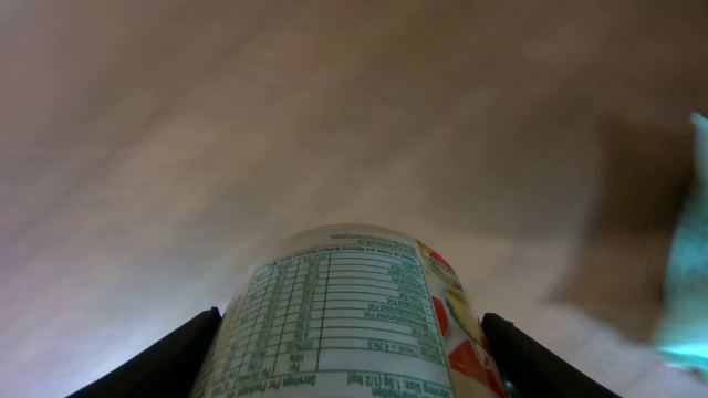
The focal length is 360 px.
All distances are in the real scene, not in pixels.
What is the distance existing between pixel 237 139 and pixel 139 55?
8.9 centimetres

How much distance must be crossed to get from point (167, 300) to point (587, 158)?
254 mm

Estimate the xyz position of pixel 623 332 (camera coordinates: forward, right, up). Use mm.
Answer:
(184, 141, -70)

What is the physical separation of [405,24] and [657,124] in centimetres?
14.7

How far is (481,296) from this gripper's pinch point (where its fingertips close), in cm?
12.4

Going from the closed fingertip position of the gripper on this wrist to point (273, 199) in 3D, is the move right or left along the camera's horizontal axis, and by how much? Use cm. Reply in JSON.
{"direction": "left", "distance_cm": 4.5}

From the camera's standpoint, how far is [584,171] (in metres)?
0.19

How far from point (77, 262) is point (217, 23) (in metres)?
0.17

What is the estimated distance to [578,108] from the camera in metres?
0.20

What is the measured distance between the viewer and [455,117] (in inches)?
7.99

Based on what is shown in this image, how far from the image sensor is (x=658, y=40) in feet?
0.63

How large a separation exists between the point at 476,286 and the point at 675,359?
0.10 metres

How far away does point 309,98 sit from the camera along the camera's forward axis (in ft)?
0.70

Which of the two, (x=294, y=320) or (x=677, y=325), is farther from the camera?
(x=677, y=325)

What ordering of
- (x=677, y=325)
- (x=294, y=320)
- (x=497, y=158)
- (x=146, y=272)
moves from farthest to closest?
(x=146, y=272), (x=497, y=158), (x=677, y=325), (x=294, y=320)

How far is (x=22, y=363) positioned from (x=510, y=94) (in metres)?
0.34

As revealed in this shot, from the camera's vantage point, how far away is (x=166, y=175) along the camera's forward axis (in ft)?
0.73

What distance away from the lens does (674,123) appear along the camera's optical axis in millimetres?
188

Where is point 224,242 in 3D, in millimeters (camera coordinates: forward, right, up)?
(214, -76, -27)

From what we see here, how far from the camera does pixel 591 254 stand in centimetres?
18.9

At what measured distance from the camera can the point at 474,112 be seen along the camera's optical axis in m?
0.20

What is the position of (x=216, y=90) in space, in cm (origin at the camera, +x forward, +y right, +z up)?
(22.2, -8.4, 6.7)

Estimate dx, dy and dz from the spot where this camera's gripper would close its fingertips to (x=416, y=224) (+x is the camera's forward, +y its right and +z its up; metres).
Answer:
(0.107, 0.037, 0.020)

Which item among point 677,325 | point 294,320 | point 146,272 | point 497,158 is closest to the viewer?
point 294,320

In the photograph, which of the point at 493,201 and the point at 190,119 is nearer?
the point at 493,201

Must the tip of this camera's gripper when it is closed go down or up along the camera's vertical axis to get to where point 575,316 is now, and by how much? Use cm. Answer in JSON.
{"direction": "down", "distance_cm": 2.8}

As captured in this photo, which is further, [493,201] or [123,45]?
[123,45]
